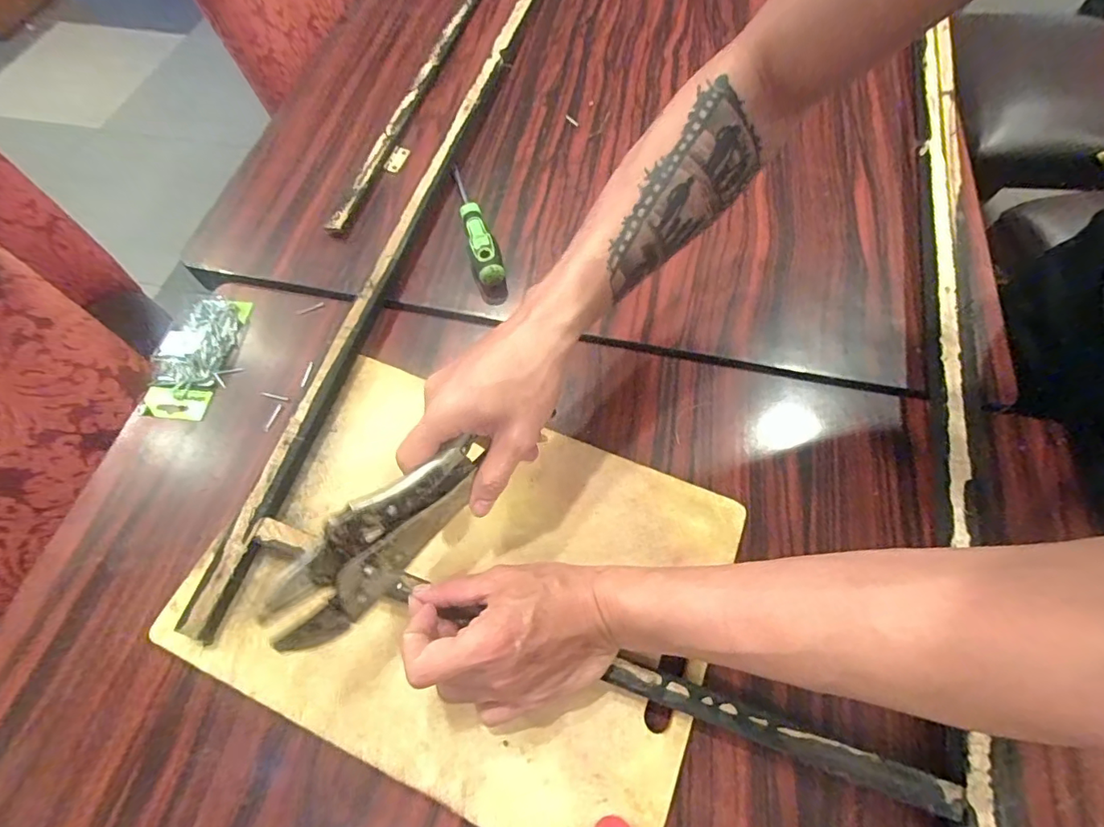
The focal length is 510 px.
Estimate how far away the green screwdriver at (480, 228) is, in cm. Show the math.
Edges: (456, 167), (490, 287)
True span across the line of sight ≈ 12.1 cm
Span in pixels = √((490 - 456)² + (287 - 167)²) = 125 px
Distance = focal length × true span / span in pixels = 510 × 12.1 / 125 = 49.4 cm
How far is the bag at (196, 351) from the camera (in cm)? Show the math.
Edges: (219, 296), (167, 419)
True span across the line of sight ≈ 12.0 cm
Span in pixels = √((219 - 167)² + (419 - 296)²) = 134 px
Distance = focal length × true span / span in pixels = 510 × 12.0 / 134 = 45.7 cm
